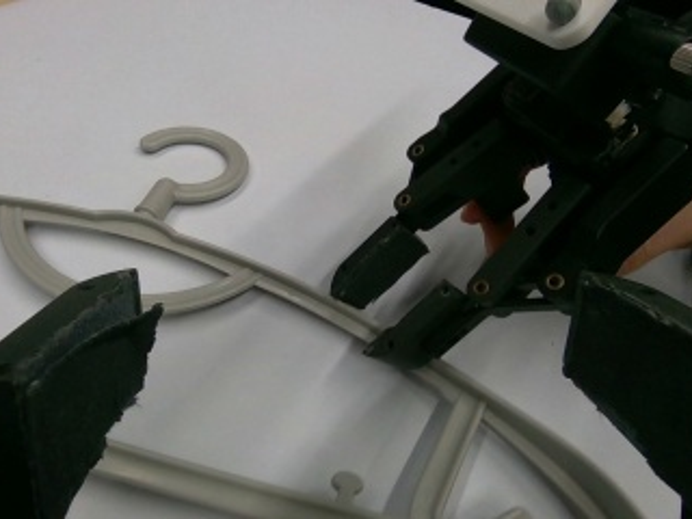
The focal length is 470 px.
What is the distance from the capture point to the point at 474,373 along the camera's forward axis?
0.199m

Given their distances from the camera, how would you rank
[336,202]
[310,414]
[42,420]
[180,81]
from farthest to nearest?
[180,81] → [336,202] → [310,414] → [42,420]

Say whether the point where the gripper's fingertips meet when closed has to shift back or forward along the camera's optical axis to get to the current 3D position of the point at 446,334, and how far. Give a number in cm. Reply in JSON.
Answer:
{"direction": "forward", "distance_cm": 5.6}

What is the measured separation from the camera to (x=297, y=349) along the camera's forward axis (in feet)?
0.631

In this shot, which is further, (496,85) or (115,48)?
(115,48)

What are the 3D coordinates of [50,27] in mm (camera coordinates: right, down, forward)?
(-222, -175, 333)

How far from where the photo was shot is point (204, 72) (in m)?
0.323

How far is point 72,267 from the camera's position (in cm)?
20.0

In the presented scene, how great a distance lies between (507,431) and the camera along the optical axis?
177mm

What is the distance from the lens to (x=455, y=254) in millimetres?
243

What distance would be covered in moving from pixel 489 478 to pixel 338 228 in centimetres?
13.1

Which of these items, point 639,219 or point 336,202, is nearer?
point 639,219

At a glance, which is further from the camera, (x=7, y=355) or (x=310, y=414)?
(x=310, y=414)

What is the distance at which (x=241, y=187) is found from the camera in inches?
9.90

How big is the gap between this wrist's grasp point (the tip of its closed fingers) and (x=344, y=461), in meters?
0.084

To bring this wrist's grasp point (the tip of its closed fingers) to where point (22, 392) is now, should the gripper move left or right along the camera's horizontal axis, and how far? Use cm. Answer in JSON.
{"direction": "left", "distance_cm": 4.4}

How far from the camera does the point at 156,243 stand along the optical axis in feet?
0.691

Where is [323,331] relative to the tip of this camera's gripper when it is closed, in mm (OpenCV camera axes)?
(-12, 24, 87)

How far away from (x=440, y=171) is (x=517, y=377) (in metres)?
0.092

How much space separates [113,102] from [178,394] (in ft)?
0.672

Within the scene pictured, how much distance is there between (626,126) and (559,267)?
0.153ft

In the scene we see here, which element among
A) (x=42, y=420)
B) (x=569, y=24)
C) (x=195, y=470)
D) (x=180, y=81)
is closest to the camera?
(x=42, y=420)

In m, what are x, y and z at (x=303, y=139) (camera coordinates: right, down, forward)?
(-0.026, -0.074, 0.288)

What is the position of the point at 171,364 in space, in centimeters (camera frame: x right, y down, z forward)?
(-6.8, 4.1, 17.8)

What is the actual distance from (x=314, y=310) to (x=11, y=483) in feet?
0.474

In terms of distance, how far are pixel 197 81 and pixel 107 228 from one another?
14.9cm

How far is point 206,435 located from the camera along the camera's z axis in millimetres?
163
